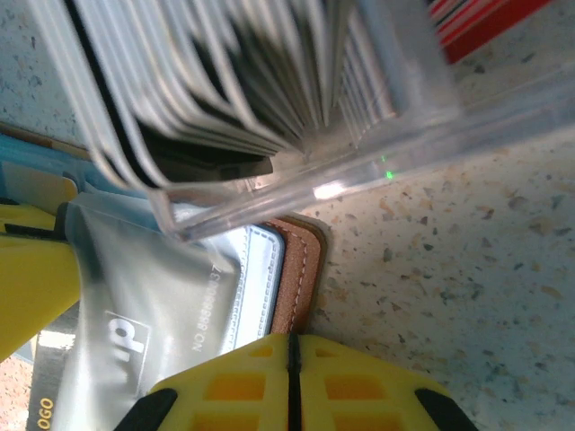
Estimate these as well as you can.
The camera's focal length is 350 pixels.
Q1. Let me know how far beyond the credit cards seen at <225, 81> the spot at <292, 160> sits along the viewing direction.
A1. 3.5cm

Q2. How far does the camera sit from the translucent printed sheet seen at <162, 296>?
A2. 10.0cm

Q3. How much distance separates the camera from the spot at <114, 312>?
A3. 10.8cm

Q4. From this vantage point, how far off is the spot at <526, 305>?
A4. 6.9cm

